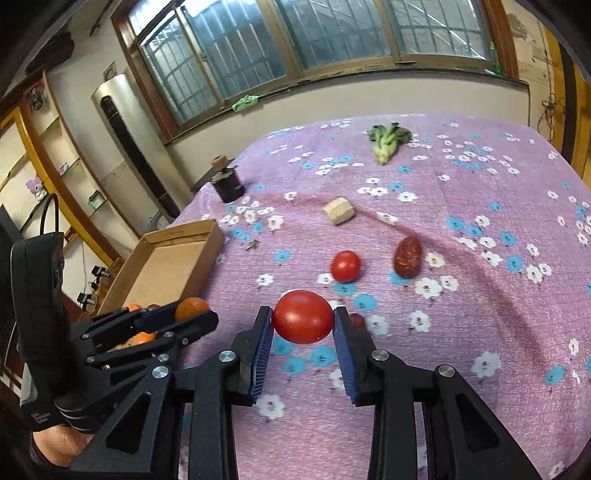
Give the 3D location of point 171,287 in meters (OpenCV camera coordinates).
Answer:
(-0.199, 0.050, 0.306)

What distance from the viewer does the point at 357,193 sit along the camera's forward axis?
32.0 centimetres

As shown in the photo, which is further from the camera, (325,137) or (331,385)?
(325,137)

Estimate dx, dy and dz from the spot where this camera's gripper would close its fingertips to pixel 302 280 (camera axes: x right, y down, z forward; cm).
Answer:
(0.0, -0.8, 11.6)

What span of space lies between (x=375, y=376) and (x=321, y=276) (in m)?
0.172

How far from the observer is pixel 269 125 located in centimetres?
132.8

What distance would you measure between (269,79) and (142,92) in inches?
46.97

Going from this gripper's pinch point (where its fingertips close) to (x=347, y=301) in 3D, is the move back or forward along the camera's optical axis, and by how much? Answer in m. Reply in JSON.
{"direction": "forward", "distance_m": 0.082}

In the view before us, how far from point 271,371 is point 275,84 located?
5.224 ft

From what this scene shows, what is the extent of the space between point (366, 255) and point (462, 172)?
0.232m

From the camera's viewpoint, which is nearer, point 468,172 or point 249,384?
point 249,384

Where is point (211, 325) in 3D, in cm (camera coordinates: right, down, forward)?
(-6.9, 5.4, 16.0)

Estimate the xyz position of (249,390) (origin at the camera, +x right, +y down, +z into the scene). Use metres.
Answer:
(-0.017, 0.045, 0.065)

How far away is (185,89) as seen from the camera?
1.451 m

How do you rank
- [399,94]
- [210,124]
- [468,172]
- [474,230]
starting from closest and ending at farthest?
1. [474,230]
2. [468,172]
3. [399,94]
4. [210,124]

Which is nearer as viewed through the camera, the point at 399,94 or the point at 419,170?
the point at 419,170

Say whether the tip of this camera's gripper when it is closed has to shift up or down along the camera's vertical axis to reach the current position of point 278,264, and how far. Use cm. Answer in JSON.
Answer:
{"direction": "up", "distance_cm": 2.5}

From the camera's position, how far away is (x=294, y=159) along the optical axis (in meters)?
0.485

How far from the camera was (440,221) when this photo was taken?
0.766 ft

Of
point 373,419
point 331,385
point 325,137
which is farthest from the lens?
point 325,137

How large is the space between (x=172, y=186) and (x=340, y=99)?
1.522m

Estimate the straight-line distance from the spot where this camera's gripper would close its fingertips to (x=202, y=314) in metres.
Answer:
0.082

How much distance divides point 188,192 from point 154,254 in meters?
1.760

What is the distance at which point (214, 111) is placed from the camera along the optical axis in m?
1.449

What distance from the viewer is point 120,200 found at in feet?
5.107

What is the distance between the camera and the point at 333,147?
46.8 centimetres

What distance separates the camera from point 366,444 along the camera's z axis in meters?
0.119
